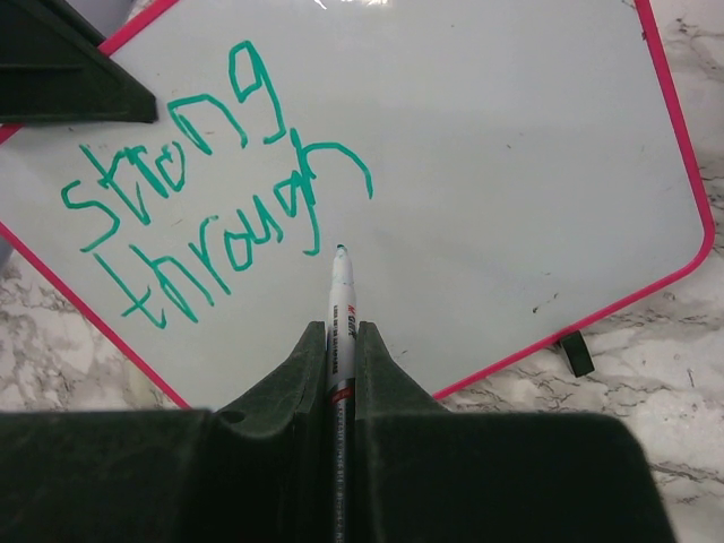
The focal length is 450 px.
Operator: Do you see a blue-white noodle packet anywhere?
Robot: No
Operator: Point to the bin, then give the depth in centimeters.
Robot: I can't spot any bin.
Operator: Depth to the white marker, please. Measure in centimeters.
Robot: I'd estimate 15.0 centimeters.
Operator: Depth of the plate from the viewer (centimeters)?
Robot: The camera can't see the plate from here.
